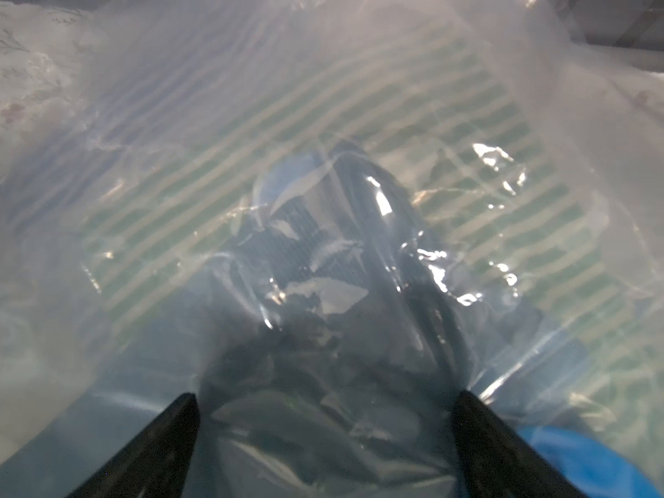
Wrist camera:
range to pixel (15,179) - 15.7 centimetres.
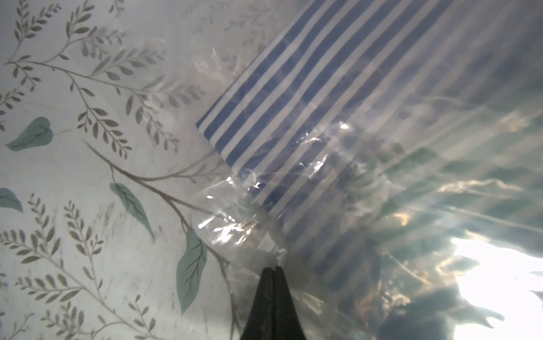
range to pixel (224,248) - 10.3 centimetres.
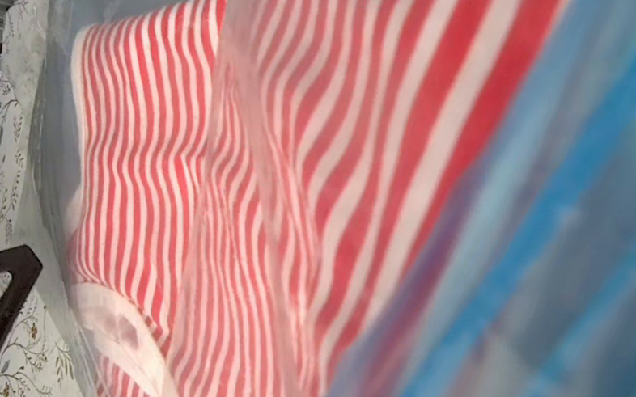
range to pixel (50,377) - 45.0 centimetres.
